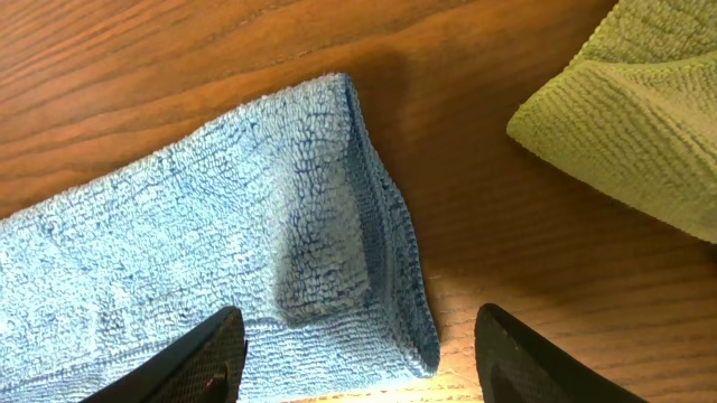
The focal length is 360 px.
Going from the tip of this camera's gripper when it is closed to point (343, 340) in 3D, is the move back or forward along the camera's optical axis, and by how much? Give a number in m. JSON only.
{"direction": "forward", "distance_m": 0.032}

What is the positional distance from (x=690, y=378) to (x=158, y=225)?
195mm

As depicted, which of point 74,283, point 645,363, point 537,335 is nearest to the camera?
point 537,335

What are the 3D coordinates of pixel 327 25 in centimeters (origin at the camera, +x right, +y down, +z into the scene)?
(-1.2, -7.4, 15.3)

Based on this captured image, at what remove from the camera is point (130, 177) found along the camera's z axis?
0.15 m

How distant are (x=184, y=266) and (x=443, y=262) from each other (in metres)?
0.11

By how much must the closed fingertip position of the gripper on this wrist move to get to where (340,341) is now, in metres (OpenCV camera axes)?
(-0.005, 0.015, 0.032)

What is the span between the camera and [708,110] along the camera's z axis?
102 millimetres

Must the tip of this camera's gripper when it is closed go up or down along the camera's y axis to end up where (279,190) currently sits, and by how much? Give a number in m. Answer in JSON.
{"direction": "up", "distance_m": 0.038}

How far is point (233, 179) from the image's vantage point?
0.442 feet

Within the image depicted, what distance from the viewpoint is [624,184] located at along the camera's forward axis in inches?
3.78

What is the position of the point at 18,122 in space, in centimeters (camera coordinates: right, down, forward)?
(-19.9, -4.6, 21.3)

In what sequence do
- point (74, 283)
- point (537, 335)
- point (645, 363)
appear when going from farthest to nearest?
point (74, 283), point (645, 363), point (537, 335)

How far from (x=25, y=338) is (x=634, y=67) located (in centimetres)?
28.9

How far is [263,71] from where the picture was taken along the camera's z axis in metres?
0.16

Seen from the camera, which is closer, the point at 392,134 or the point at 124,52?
the point at 392,134

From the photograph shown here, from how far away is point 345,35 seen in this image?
15.0 centimetres

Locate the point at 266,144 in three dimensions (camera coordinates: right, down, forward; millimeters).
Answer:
(-30, -19, 124)

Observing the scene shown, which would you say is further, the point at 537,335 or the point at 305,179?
the point at 305,179

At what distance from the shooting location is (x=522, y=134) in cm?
11.7

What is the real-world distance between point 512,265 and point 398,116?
2.72 inches

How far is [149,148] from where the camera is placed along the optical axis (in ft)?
0.59

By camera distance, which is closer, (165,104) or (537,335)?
(537,335)

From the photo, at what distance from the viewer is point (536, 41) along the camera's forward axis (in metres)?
0.13

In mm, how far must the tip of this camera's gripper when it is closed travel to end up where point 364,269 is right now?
27

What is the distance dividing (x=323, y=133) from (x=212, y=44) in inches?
3.78

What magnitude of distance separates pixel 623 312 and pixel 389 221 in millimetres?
81
